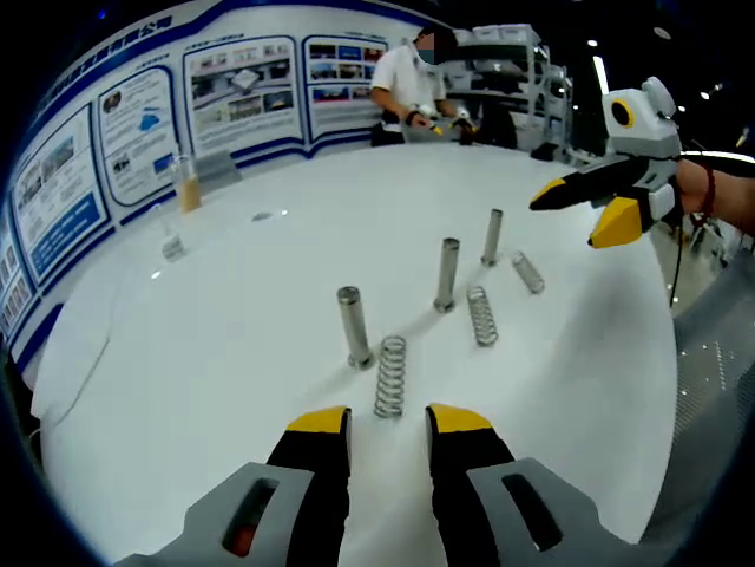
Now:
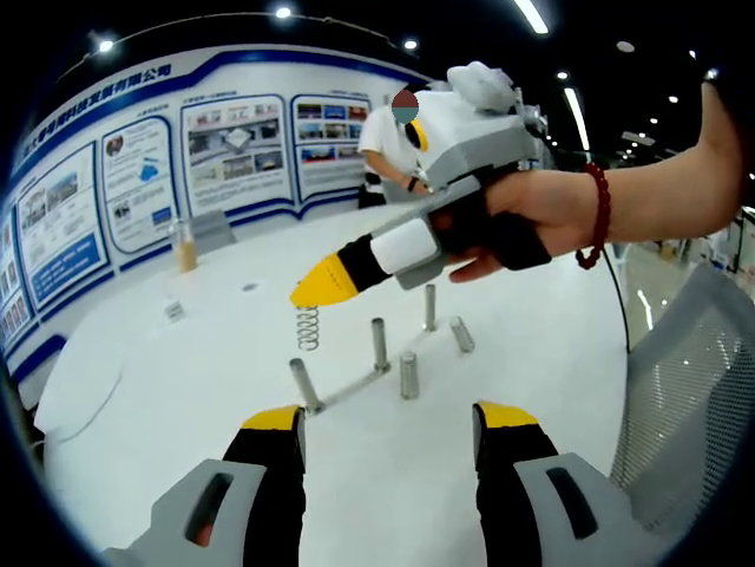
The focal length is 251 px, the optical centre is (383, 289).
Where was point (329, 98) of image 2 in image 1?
[344, 39]
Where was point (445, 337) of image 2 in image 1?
[507, 273]
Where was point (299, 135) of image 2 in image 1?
[310, 75]
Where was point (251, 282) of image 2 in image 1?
[263, 212]
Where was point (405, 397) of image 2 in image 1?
[480, 343]
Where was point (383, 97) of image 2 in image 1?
[402, 39]
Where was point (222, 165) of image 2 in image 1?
[228, 107]
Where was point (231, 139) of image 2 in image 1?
[238, 81]
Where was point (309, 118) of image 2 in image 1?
[322, 58]
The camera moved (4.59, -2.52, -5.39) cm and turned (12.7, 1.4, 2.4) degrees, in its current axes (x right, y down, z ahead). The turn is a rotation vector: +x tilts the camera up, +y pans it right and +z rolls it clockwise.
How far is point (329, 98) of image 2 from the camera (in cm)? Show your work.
In image 1: (344, 39)
Lens distortion: too large to triangulate
Estimated depth ~ 195.3 cm
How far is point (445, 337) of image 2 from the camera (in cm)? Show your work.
In image 1: (507, 273)
Lens distortion: too large to triangulate
Estimated depth ~ 28.6 cm
